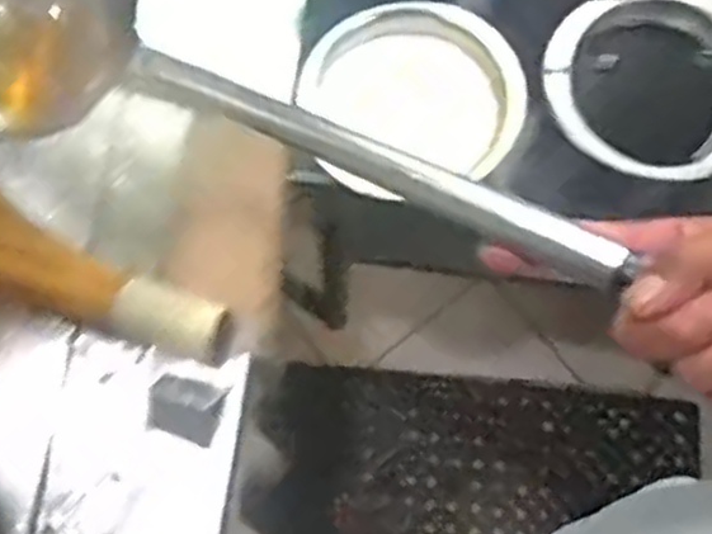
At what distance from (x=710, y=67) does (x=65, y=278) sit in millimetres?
533

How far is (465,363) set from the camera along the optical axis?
1.48 m

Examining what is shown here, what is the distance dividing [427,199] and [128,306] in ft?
1.10

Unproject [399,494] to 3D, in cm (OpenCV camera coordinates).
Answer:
(6.0, 34.0, 138.8)

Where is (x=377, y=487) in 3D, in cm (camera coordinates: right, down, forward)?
(2.8, 33.1, 138.7)

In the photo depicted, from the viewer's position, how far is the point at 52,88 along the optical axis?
0.54 m

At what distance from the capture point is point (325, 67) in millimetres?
763

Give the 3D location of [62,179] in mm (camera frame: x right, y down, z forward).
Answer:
(-272, -81, 828)

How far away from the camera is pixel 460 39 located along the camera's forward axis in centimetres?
77.2

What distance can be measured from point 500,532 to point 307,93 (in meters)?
0.86

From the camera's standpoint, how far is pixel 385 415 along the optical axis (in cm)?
143.5

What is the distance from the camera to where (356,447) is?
1.40 metres

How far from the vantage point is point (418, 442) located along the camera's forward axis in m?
1.43

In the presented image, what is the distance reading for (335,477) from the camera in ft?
4.54

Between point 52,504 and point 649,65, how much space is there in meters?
0.60

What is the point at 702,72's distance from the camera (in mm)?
749
